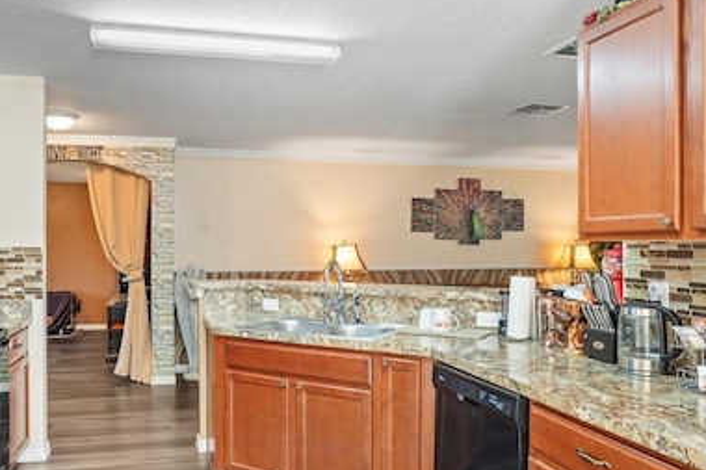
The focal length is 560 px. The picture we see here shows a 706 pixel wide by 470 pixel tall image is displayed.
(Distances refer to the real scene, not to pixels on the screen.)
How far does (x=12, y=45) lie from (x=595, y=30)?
2.77m

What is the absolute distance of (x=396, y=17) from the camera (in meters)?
2.74

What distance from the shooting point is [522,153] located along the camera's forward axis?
6.95m

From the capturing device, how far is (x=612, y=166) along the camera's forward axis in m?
1.98

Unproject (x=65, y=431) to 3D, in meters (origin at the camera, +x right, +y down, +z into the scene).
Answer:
(-2.10, 1.44, 3.82)

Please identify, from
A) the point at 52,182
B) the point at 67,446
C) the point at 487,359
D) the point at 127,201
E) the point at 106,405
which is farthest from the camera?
the point at 52,182

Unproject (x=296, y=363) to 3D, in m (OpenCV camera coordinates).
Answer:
(-0.30, 0.65, 2.79)

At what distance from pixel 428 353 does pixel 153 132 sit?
12.3 feet

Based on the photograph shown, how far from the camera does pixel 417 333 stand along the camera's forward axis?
2950 millimetres

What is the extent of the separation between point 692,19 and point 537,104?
9.61 feet

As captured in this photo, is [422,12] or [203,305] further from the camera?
[203,305]

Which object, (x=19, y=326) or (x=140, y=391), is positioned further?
(x=140, y=391)

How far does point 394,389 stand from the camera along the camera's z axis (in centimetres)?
255

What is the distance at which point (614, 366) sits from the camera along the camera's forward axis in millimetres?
2104

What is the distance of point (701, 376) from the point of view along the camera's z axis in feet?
5.86

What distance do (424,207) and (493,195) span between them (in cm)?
102

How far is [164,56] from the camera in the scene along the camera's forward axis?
312 cm

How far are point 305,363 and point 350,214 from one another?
4.12 m

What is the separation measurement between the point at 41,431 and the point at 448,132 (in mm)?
4360

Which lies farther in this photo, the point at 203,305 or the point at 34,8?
the point at 203,305

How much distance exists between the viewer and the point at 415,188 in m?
7.12

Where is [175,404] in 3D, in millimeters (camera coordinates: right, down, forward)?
(-1547, 1469, 4652)

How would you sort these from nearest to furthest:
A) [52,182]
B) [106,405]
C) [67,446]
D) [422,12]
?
[422,12] < [67,446] < [106,405] < [52,182]
